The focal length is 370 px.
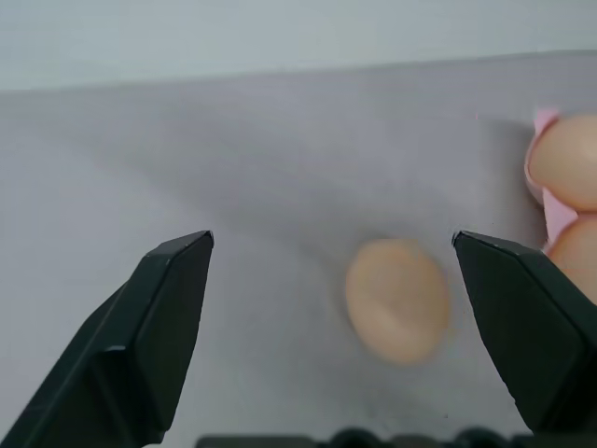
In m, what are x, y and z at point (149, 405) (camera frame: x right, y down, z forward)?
(-0.026, 0.032, 0.064)

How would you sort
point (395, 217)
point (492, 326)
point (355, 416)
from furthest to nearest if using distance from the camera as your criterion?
1. point (395, 217)
2. point (355, 416)
3. point (492, 326)

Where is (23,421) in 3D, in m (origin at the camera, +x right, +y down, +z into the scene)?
(-0.038, 0.027, 0.050)

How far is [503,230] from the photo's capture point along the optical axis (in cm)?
17.7

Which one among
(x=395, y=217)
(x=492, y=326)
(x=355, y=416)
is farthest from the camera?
(x=395, y=217)

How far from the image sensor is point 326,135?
0.624ft

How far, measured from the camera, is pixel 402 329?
0.143m

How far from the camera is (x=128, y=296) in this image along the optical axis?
6.5 centimetres

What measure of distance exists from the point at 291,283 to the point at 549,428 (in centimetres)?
11.3

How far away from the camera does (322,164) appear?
0.186m

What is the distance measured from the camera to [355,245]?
0.574 feet

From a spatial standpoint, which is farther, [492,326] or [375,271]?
[375,271]

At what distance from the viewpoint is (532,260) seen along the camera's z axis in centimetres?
7.5

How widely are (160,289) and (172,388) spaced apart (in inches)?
0.82

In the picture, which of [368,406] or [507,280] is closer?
[507,280]

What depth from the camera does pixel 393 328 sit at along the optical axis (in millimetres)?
143

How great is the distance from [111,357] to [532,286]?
7.7cm

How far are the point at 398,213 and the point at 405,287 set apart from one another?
0.045 meters

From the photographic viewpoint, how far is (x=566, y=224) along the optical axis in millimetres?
150

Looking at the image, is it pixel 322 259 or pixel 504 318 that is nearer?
pixel 504 318

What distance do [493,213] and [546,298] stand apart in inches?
4.90

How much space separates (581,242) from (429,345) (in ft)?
0.237

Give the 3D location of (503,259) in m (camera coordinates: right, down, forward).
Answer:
(0.045, 0.008, 0.081)
